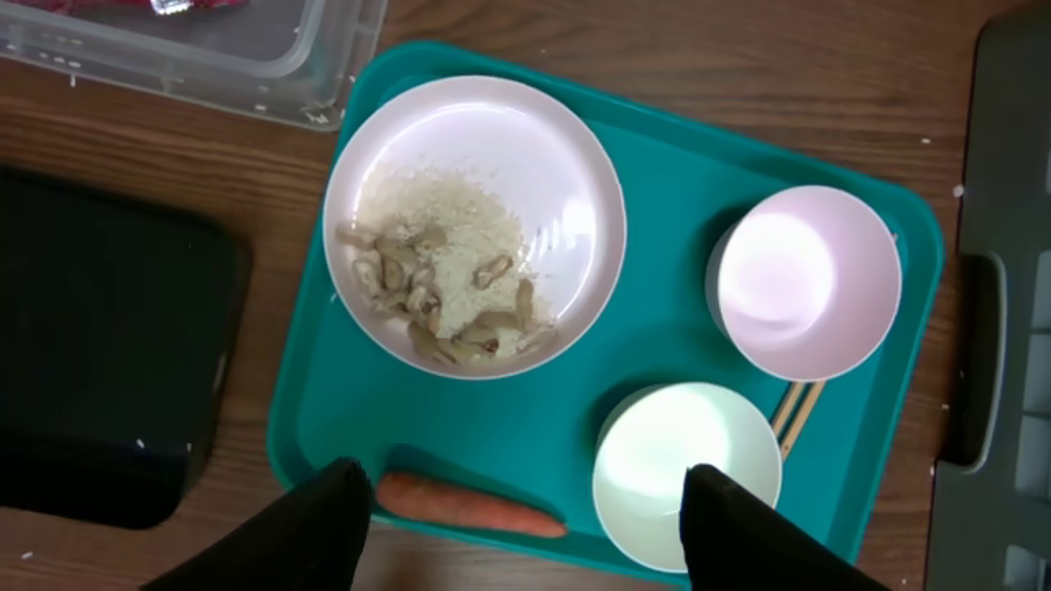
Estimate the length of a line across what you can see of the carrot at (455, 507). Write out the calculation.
Real span ≈ 12.7 cm
Edge pixels: (378, 488), (564, 534)
Span in the image = sqrt((564 - 378)^2 + (534 - 488)^2) = 192 px
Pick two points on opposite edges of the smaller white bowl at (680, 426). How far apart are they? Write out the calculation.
Real span ≈ 11.9 cm
Edge pixels: (601, 525), (757, 409)
Span in the image = sqrt((757 - 601)^2 + (525 - 409)^2) = 194 px
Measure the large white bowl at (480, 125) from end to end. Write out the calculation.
Real span ≈ 18.6 cm
Edge pixels: (367, 120), (581, 333)
Span in the image = sqrt((581 - 367)^2 + (333 - 120)^2) = 302 px
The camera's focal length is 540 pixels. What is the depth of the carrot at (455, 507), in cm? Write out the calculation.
Depth = focal length * real span / span in the image = 540 * 12.7 / 192 = 35.7 cm
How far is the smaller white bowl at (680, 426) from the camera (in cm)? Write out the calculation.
Depth = focal length * real span / span in the image = 540 * 11.9 / 194 = 33.1 cm
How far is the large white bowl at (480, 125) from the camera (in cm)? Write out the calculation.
Depth = focal length * real span / span in the image = 540 * 18.6 / 302 = 33.3 cm
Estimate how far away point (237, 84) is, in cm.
30.4
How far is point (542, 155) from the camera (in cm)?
34.3
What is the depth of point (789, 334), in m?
0.368
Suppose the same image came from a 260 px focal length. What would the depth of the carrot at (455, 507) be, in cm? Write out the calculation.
Depth = focal length * real span / span in the image = 260 * 12.7 / 192 = 17.2 cm
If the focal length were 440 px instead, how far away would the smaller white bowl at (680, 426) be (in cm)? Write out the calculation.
Depth = focal length * real span / span in the image = 440 * 11.9 / 194 = 27.0 cm
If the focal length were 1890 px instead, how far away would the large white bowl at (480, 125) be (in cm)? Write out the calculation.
Depth = focal length * real span / span in the image = 1890 * 18.6 / 302 = 116.4 cm
